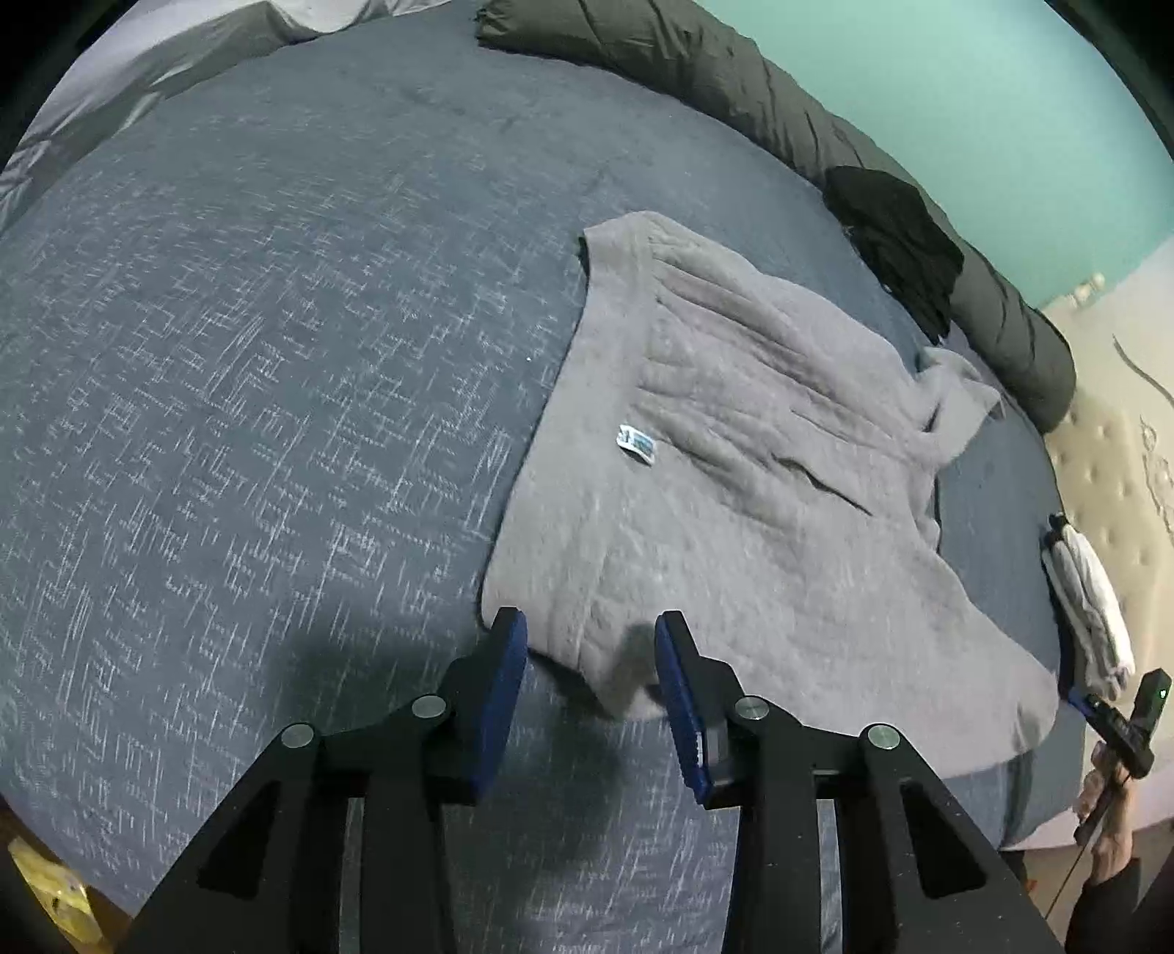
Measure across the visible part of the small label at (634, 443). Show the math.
Physical size ≈ 2.2 cm
Endpoints: (617, 432), (654, 455)
Apparent size = sqrt((654 - 617)^2 + (455 - 432)^2) = 44 px
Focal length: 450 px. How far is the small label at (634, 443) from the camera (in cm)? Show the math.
Distance = focal length * physical size / apparent size = 450 * 2.2 / 44 = 22.5 cm
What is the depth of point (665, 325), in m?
0.238
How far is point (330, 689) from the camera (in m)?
0.122
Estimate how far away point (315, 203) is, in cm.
19.3
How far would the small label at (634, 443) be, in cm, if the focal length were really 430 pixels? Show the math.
Distance = focal length * physical size / apparent size = 430 * 2.2 / 44 = 21.5 cm
